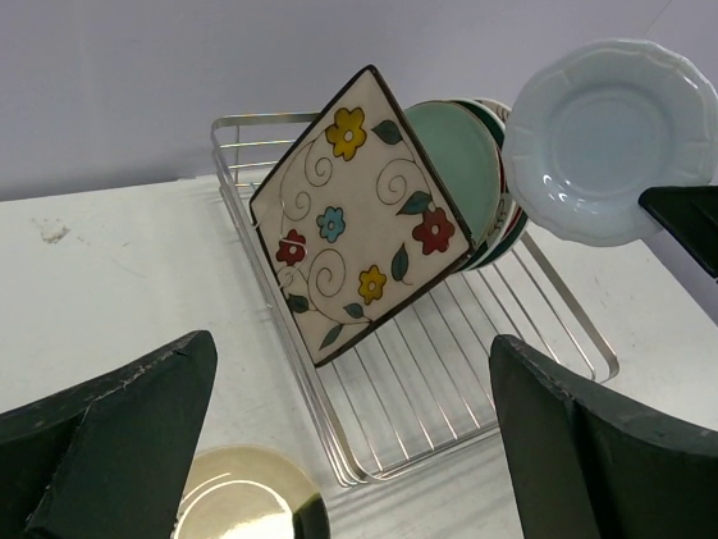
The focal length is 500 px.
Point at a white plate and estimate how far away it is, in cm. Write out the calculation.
Pixel: (621, 119)
Opposite edges: (545, 69), (652, 185)
Size in pixels = sqrt((652 - 545)^2 + (185 - 69)^2) = 158 px
True size ≈ 11.5 cm
Distance = focal length * true size / size in pixels = 500 * 11.5 / 158 = 36.4 cm
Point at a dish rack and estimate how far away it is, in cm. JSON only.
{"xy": [405, 398], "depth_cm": 53.4}
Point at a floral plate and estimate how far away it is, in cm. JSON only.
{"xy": [361, 228], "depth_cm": 46.4}
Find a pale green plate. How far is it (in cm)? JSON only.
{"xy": [461, 149], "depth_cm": 52.6}
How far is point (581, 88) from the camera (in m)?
0.365
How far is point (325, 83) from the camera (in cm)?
60.6
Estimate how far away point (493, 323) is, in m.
0.635
